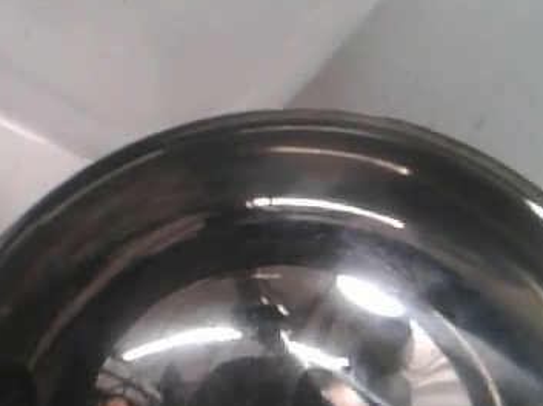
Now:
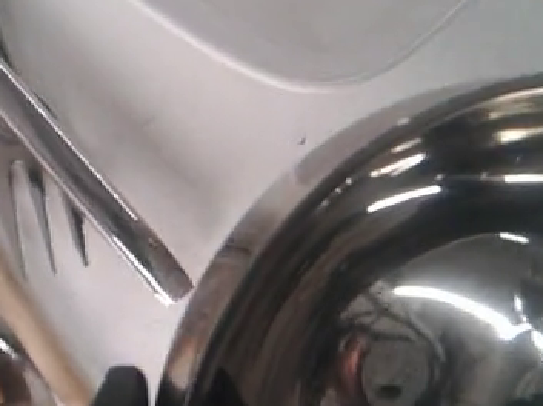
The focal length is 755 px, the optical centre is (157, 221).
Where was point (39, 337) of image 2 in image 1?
out of view
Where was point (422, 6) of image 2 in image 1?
[304, 35]
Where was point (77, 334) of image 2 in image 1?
out of view
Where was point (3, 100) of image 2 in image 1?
out of view
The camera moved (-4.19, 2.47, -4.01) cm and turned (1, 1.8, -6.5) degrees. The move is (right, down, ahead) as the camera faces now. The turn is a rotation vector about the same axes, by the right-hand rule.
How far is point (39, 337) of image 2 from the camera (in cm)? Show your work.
Same point in image 1: out of view, so can't triangulate
Depth ≈ 21.3 cm
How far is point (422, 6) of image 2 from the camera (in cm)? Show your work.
Same point in image 1: (304, 35)
Lens distortion: small
Corrected for the turn = (304, 35) rotated by (-1, -1.8, 6.5) degrees = (298, 66)
Disparity in x = 298 − 422 = -124 px
Pixels from centre = 298 − 157 = 141 px
Depth = (focal length × move right − pixels from centre × move ahead) / disparity = (755 × (-4.19) − 141 × (-4.01)) / (-124) = (-3163.45 − (-565.41)) / (-124) = -2598.04 / (-124) = 21.0 cm
